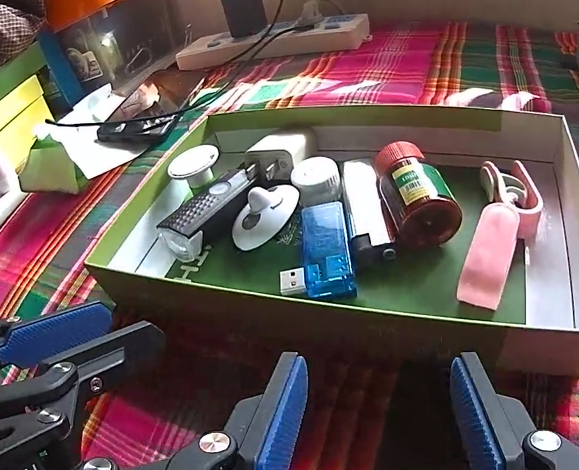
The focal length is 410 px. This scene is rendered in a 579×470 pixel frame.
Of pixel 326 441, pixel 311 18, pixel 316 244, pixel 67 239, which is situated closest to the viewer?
pixel 326 441

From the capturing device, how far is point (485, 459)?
70mm

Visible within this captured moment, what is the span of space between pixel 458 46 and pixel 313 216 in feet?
1.05

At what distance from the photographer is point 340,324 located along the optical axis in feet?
0.48

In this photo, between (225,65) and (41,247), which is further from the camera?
(225,65)

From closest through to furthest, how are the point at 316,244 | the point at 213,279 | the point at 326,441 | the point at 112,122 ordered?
the point at 326,441 → the point at 316,244 → the point at 213,279 → the point at 112,122

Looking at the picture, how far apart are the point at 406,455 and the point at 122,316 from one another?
16.6 centimetres

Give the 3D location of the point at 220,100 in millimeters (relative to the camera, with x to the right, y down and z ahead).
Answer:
(-74, -137, 401)

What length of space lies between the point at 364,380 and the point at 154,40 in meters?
0.68

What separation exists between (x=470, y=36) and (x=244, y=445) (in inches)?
19.02

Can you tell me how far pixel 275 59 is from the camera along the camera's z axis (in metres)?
0.46

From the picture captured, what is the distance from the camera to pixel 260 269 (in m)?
0.21

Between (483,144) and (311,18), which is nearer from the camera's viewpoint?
(483,144)

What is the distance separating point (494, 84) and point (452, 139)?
13.4 cm

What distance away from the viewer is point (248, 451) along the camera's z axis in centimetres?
7.7

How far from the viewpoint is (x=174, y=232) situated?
0.21 meters

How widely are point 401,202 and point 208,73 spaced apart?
388 millimetres

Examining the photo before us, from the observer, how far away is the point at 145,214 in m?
0.24

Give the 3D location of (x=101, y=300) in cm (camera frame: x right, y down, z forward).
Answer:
(-11.9, 3.8, 23.4)

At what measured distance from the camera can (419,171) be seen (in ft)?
0.61

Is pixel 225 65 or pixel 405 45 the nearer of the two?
pixel 405 45

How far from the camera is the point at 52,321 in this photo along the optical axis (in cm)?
15.4

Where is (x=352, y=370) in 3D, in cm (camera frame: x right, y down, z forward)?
(2.5, 5.5, 15.9)
